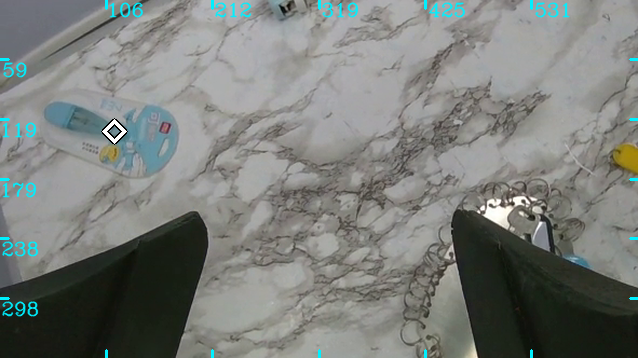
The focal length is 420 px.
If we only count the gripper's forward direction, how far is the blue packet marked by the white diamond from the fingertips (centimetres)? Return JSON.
{"value_cm": 24.1}
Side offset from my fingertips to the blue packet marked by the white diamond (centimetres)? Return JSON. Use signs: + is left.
{"left_cm": 24.3}
